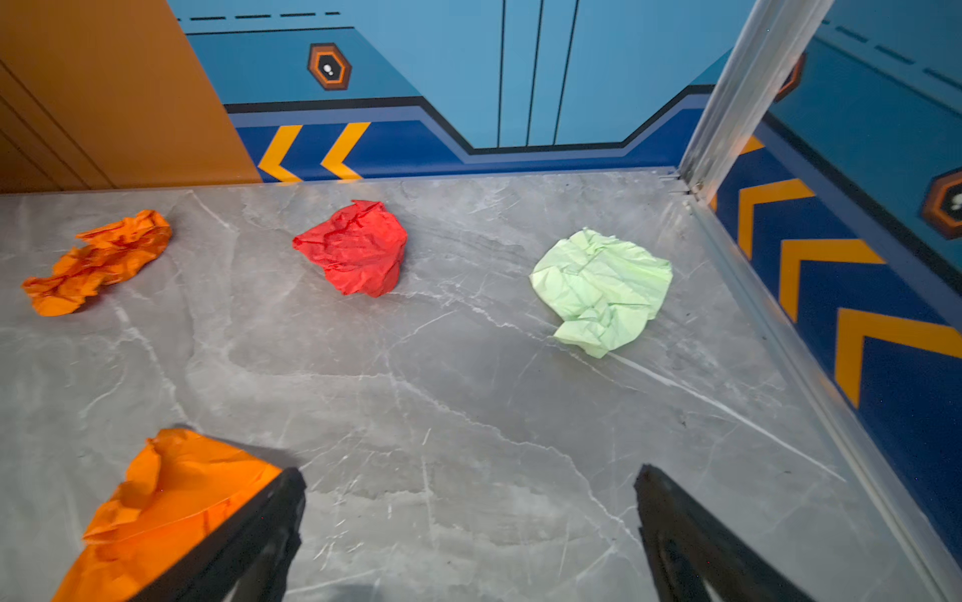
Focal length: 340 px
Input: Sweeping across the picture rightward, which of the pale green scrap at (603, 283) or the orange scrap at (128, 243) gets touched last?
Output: The pale green scrap
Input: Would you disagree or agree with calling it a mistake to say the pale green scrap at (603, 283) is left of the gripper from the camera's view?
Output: Agree
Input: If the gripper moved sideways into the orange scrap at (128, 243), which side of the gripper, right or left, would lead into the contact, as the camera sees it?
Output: Left
